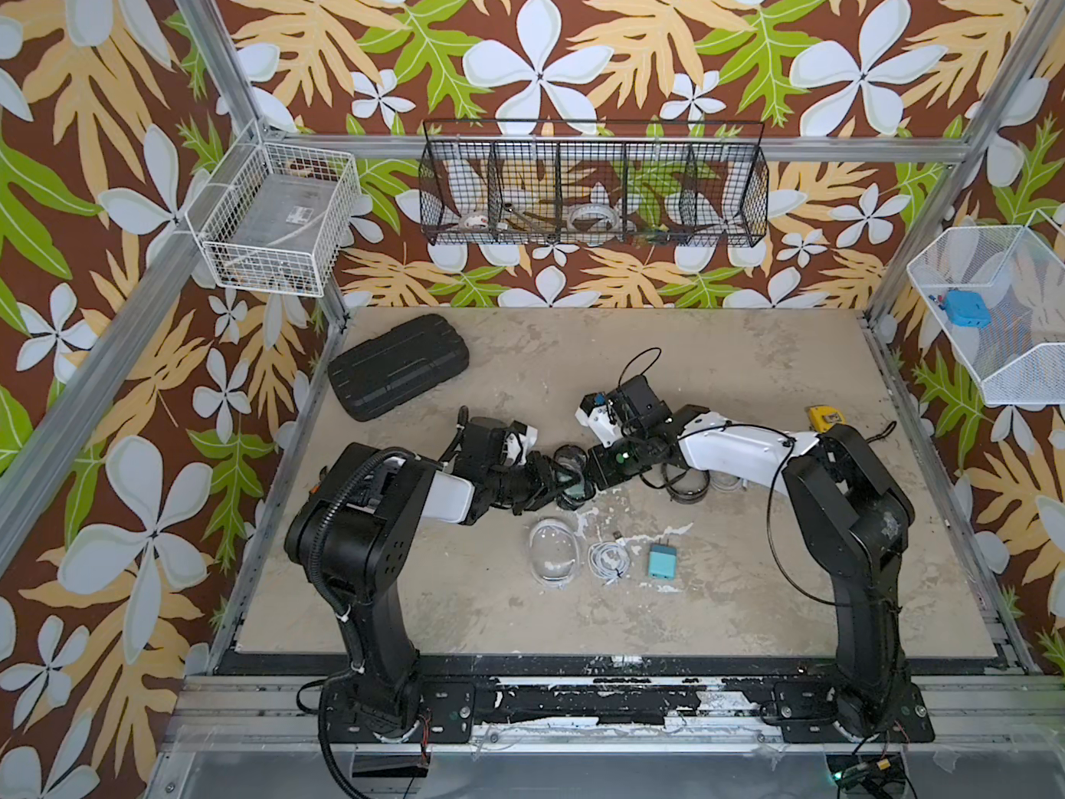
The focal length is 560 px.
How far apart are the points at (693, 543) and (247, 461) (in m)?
0.748
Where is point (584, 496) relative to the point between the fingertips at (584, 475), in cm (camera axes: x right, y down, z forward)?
0.1, 3.3, -0.9
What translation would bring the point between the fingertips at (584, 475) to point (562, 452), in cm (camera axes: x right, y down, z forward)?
-3.7, -3.9, 1.2
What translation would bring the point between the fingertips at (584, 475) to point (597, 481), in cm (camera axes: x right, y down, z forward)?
1.9, -0.9, -9.6
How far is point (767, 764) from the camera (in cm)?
72.1
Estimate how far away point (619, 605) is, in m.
0.853
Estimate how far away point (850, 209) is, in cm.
107.1
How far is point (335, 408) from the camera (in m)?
1.053
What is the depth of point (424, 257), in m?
1.161
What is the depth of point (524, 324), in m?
1.218
